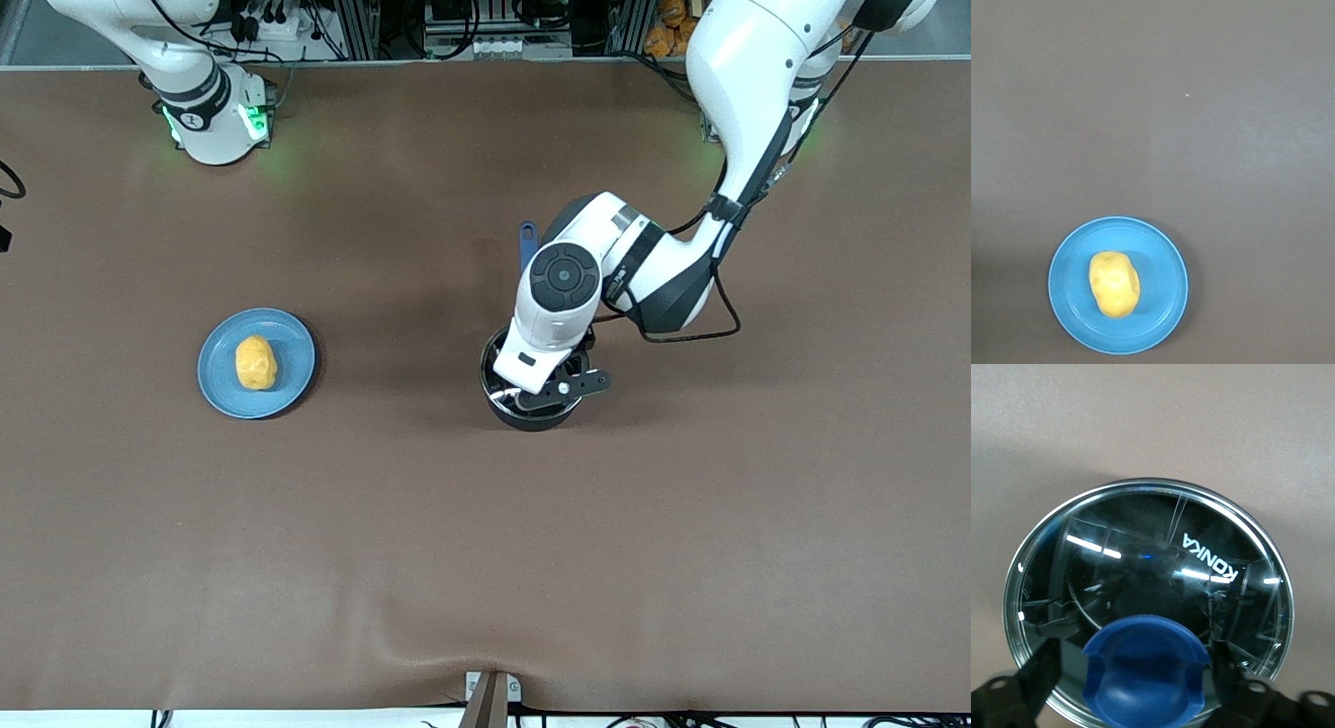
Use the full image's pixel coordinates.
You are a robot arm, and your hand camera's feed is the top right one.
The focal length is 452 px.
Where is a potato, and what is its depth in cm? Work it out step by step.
Position in the image: (1114, 285)
Endpoints: (1104, 251), (1126, 316)
Size in pixels = sqrt((1126 - 1104)^2 + (316 - 251)^2) = 69 px
Real size: about 9.2 cm
Distance = focal length * real size / size in pixels = 452 * 9.2 / 69 = 60.3 cm
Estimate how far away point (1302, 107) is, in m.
0.614
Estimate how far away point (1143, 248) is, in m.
0.639
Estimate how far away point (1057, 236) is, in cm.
64.9
